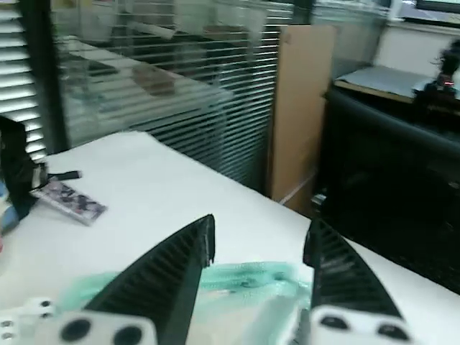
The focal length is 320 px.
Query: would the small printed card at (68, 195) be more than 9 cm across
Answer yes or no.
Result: no
